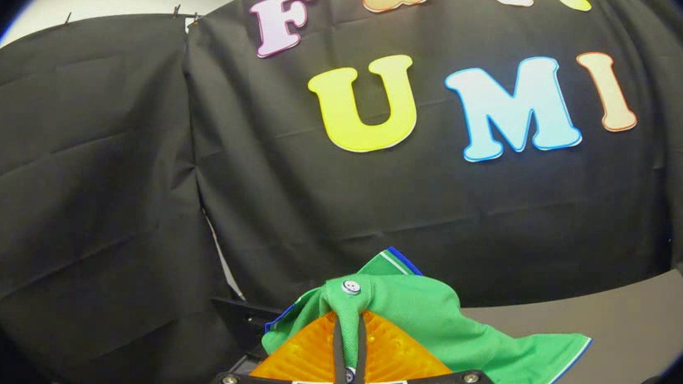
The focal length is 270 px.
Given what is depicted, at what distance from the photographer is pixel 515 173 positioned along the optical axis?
0.652m

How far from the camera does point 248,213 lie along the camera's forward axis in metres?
0.890

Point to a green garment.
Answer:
(448, 336)

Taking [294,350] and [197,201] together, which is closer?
[294,350]

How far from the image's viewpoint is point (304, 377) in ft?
0.251

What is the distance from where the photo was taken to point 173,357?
2.147 ft

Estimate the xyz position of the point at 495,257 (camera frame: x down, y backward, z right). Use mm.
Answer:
(229, -713, 466)

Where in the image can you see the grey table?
(614, 328)

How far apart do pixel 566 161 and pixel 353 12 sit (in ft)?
2.818

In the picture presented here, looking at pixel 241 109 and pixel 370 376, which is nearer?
pixel 370 376

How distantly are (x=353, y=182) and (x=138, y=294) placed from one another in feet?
2.756

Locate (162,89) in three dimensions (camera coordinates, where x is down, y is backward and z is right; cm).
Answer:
(-45.5, -81.6, -70.2)

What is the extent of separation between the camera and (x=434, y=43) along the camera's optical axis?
2.205 ft

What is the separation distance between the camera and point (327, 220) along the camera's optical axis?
854 mm

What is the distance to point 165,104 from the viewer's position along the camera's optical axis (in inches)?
32.50

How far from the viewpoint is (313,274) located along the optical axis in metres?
0.900

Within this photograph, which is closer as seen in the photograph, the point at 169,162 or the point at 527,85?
the point at 527,85

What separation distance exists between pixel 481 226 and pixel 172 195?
3.291 ft

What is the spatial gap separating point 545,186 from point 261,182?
2.892 ft
